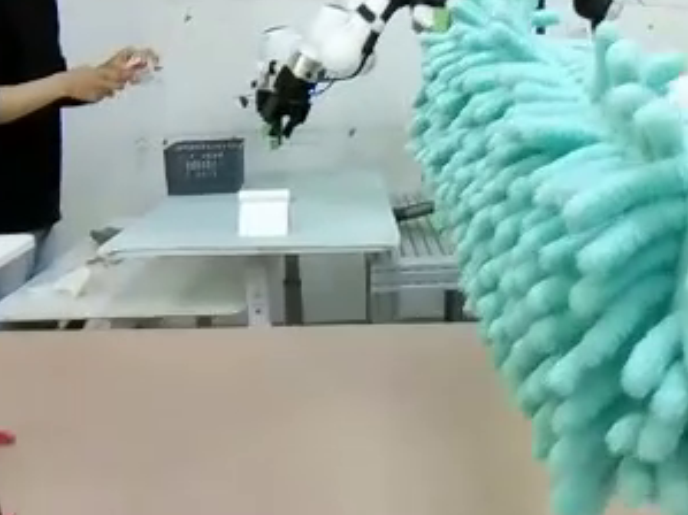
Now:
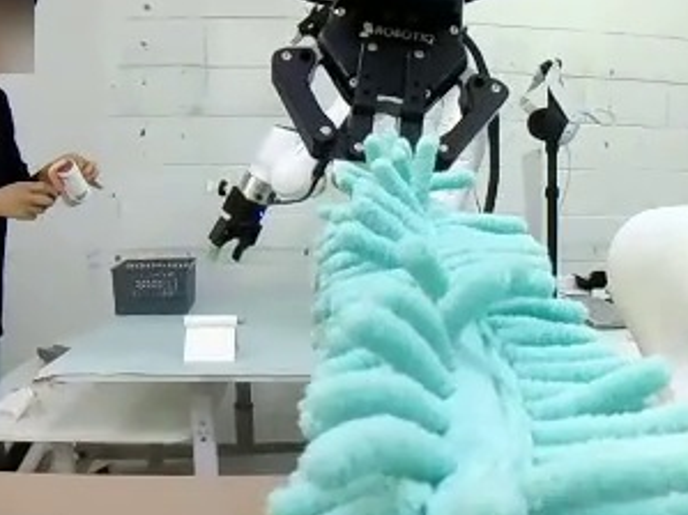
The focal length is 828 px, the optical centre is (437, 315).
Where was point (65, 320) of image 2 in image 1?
[117, 204]
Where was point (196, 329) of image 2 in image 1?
[251, 204]
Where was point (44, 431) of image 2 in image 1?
[103, 307]
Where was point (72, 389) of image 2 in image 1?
[130, 266]
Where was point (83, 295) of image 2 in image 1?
[134, 179]
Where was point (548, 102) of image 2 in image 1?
out of view
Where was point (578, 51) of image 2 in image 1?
out of view
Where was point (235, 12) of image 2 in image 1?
out of view
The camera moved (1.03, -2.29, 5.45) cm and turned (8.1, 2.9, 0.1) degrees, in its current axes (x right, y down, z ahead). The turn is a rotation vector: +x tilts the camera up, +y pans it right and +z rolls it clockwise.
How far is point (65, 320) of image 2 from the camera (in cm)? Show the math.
In image 1: (117, 204)
Lens distortion: too large to triangulate
Estimated depth ≈ 304.4 cm
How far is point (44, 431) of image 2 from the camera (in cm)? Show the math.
In image 1: (103, 307)
Lens distortion: too large to triangulate
Estimated depth ≈ 160.0 cm
